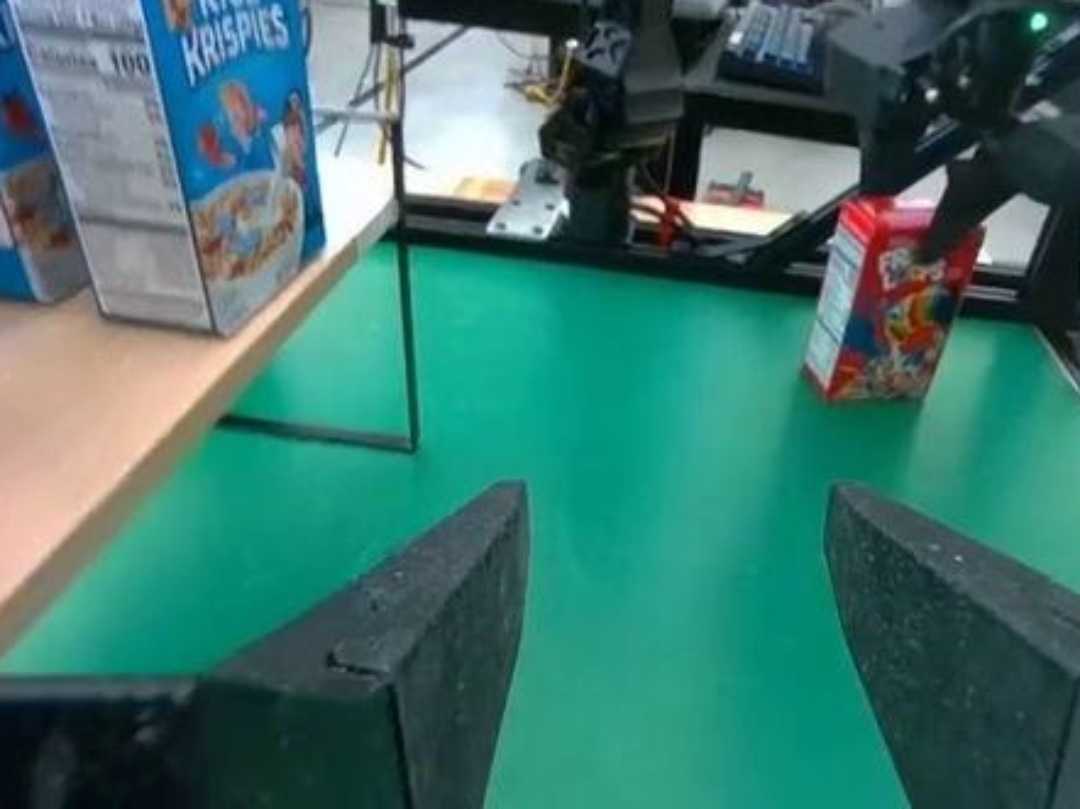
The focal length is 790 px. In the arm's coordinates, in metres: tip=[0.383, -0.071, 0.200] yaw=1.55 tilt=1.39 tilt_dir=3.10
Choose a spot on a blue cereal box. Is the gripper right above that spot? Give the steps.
Blue cereal box: at (157, 13)
Going straight down, the gripper lands: below the picture
Gap right in the picture ≈ -0.125 m
Gap up in the picture ≈ 0.124 m
Picture right, in the arm's axes = (cos(yaw), sin(yaw)) = (cos(1.55), sin(1.55)) = (0.021, 1.000)
Picture up, in the arm's axes = (-sin(yaw), cos(yaw)) = (-1.000, 0.021)
Move = gap right × picture right + gap up × picture up = -0.125 × (0.021, 1.000) + 0.124 × (-1.000, 0.021) = (-0.127, -0.122) m
Target = tip + move = (0.383, -0.071) + (-0.127, -0.122) = (0.256, -0.193) m
Distance to move = √((-0.127)² + (-0.122)²) = 0.176 m
Lined up (within 0.02 m)? 0.176 ≥ 0.02, so no
